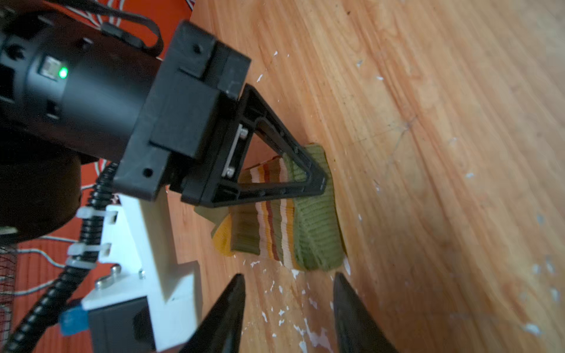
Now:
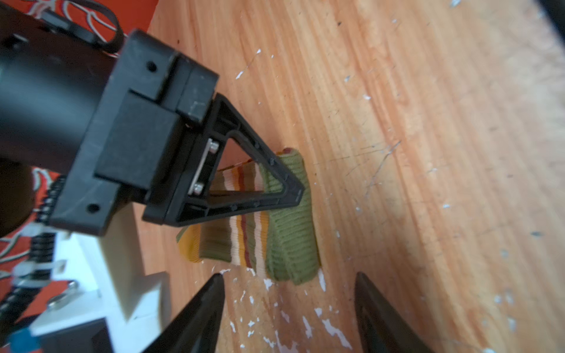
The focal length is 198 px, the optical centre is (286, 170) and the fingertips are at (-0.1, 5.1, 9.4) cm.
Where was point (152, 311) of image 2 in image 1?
[188, 293]
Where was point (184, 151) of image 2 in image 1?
[219, 135]
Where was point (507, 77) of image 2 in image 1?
[526, 32]
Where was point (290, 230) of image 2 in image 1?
[316, 219]
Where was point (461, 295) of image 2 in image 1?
[494, 268]
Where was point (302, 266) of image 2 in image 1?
[330, 253]
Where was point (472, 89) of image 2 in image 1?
[488, 51]
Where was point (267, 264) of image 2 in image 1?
[295, 254]
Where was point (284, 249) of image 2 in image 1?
[310, 236]
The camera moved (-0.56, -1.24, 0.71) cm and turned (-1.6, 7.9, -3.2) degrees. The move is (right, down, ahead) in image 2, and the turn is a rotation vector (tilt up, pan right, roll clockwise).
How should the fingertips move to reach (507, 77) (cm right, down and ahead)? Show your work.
In image 1: (526, 32)
Lens distortion: small
With the camera's turn undone = (526, 32) rotated by (1.6, -7.9, 3.2) degrees = (477, 55)
Disparity in x = 477 − 507 = -30 px
Pixels from centre = 477 − 286 = 191 px
Depth = (focal length × move right − pixels from centre × move ahead) / disparity = (198 × (-0.56) − 191 × 0.71) / (-30) = (-110.88 − 135.61) / (-30) = -246.49 / (-30) = 8.2 cm
Right of the camera ≈ 9.2 cm
Down from the camera ≈ -3.6 cm
From the fingertips = (right, down, depth) − fingertips = (9.2, -3.6, 8.2) − (-0.1, 5.1, 9.4) = (9.3, -8.7, -1.2) cm
Between the fingers? no
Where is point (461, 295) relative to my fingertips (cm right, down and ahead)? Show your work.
In image 1: (494, 268)
Lens distortion: small
With the camera's turn undone = (494, 268) rotated by (1.6, -7.9, 3.2) degrees = (437, 260)
Disparity in y = 260 − 295 = -35 px
Pixels from centre = 260 − 170 = 90 px
Depth = (focal length × move down − pixels from centre × move ahead) / disparity = (198 × (-1.24) − 90 × 0.71) / (-35) = (-245.52 − 63.9) / (-35) = -309.42 / (-35) = 8.8 cm
Right of the camera ≈ 7.7 cm
Down from the camera ≈ 5.3 cm
From the fingertips = (right, down, depth) − fingertips = (7.7, 5.3, 8.8) − (-0.1, 5.1, 9.4) = (7.8, 0.2, -0.6) cm
Between the fingers? no
